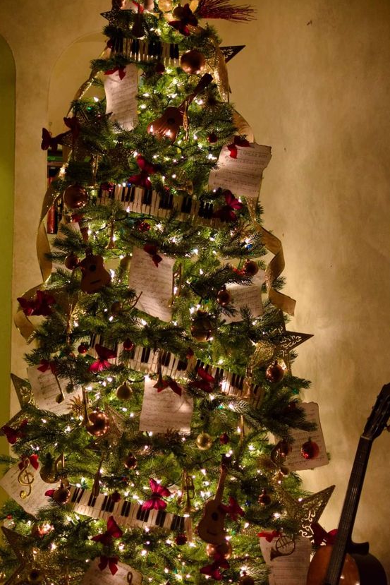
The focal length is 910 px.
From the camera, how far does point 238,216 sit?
9.61 feet

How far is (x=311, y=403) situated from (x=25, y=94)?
176cm

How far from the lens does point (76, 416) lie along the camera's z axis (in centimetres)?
289

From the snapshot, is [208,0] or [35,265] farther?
[35,265]

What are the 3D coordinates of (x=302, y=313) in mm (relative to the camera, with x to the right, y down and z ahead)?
(417, 82, 3529)

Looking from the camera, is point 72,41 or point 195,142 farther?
point 72,41

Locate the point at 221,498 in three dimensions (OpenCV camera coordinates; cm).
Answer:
(8, 65, 284)

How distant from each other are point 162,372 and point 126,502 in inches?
16.7

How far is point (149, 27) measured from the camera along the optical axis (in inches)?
116

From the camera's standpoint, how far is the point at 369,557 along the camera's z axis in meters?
2.72

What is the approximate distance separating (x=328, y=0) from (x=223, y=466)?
1720 millimetres

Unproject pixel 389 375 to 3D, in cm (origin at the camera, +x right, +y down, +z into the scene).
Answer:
(64, 27, 296)

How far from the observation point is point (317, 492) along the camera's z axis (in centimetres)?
327

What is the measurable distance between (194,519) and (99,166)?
1.17 m

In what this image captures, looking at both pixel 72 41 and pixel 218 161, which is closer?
pixel 218 161

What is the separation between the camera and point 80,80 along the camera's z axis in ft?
13.2

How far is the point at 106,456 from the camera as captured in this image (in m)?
2.84

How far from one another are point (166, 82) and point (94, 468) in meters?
1.26

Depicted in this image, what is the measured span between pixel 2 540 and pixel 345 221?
1.81 meters

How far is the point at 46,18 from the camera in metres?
3.73

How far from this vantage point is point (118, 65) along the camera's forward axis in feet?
9.46
